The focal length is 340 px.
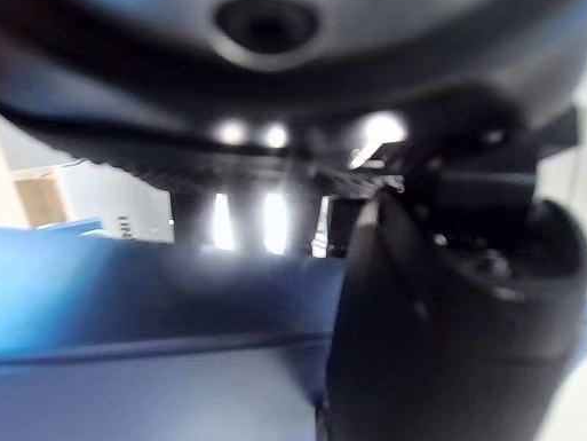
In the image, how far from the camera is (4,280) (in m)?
0.060

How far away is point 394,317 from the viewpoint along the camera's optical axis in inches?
1.99

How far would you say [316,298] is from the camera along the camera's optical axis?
0.086 m

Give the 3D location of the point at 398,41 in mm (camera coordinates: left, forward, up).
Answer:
(-13, 46, 22)

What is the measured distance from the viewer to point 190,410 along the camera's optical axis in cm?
7.0

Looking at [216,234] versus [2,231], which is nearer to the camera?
[2,231]

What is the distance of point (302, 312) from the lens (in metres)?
0.081

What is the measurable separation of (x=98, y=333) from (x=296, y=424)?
6.0 centimetres

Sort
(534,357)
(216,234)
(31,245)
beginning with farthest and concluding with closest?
(216,234)
(31,245)
(534,357)

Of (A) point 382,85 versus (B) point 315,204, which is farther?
(B) point 315,204

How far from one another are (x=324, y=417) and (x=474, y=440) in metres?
0.037

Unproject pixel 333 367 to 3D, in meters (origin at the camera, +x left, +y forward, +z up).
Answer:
(-0.008, 0.069, -0.031)

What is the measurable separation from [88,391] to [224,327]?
2.6cm

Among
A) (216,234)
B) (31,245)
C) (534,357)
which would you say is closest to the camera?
(534,357)

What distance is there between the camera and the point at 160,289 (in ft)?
0.235

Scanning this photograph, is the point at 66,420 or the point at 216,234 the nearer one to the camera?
the point at 66,420

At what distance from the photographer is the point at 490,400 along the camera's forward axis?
47 millimetres

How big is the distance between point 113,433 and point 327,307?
54 mm

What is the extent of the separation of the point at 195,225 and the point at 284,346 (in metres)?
0.041

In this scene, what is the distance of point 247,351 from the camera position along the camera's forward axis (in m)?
0.067

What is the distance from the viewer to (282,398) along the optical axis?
0.262ft

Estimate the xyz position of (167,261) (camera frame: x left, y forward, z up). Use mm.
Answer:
(30, 80, -10)
